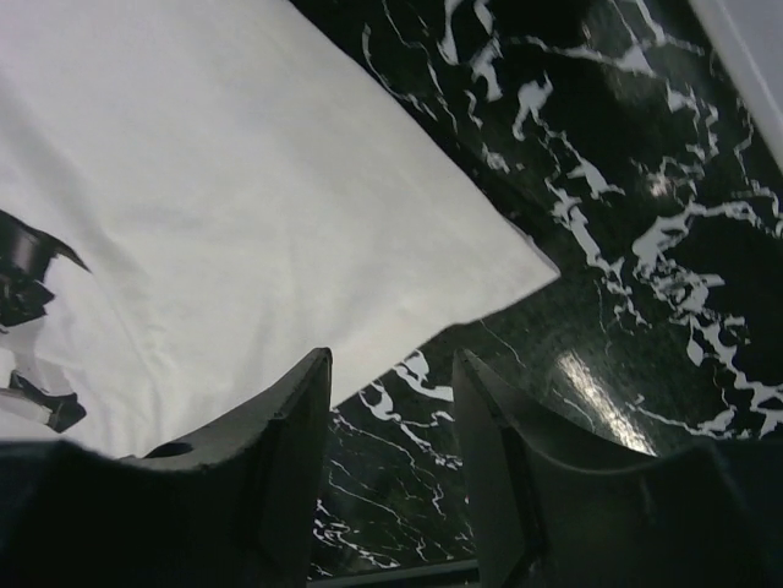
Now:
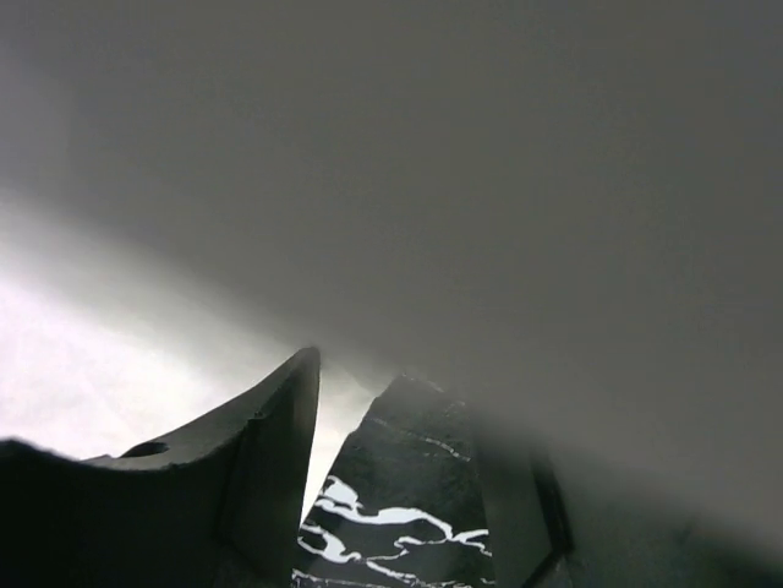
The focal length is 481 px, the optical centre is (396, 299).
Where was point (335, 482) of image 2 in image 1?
[419, 355]
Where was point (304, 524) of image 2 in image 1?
[373, 382]
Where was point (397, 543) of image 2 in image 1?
[434, 415]
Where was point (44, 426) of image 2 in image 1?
[222, 249]
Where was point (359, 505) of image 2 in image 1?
[424, 378]
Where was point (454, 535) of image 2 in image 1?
hidden
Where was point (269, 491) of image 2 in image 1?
on the gripper
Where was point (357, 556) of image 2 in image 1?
[398, 418]
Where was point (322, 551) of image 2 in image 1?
[373, 407]
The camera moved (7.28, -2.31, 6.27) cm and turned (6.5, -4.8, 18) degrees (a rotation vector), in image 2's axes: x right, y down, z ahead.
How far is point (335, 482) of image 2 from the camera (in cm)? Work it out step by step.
In image 1: (419, 355)
Lens distortion: small
Corrected for the turn = (419, 355) rotated by (-6.5, 4.8, -18) degrees = (485, 395)
Disparity in x = 485 - 335 = 150 px
Pixels from centre = 485 - 396 = 89 px
Depth = (focal length × move right - pixels from centre × move ahead) / disparity = (481 × 7.28 - 89 × 6.27) / 150 = (3501.68 - 558.03) / 150 = 2943.65 / 150 = 19.6 cm
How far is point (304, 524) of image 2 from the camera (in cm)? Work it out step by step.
In image 1: (373, 382)
Lens distortion: small
Corrected for the turn = (373, 382) rotated by (-6.5, 4.8, -18) degrees = (449, 436)
Disparity in x = 449 - 304 = 145 px
Pixels from centre = 449 - 396 = 53 px
Depth = (focal length × move right - pixels from centre × move ahead) / disparity = (481 × 7.28 - 53 × 6.27) / 145 = (3501.68 - 332.31) / 145 = 3169.37 / 145 = 21.9 cm
